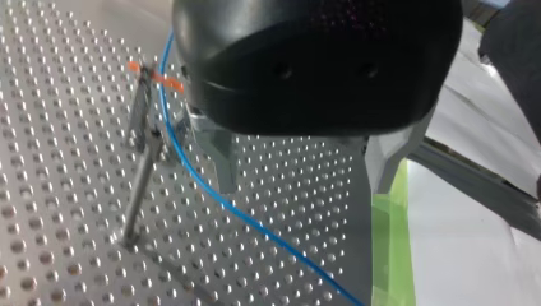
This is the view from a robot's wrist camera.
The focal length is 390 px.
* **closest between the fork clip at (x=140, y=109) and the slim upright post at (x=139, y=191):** the fork clip
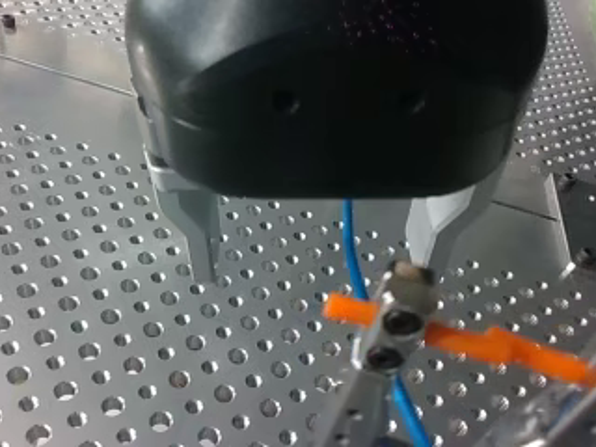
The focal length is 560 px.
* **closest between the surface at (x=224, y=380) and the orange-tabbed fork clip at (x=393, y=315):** the orange-tabbed fork clip at (x=393, y=315)
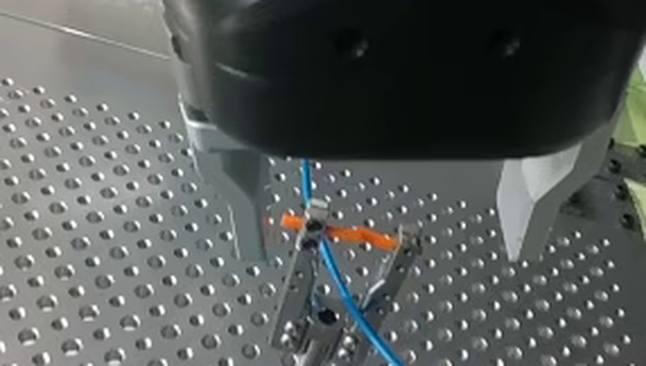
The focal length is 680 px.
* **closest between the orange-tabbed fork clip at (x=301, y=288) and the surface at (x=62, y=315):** the orange-tabbed fork clip at (x=301, y=288)
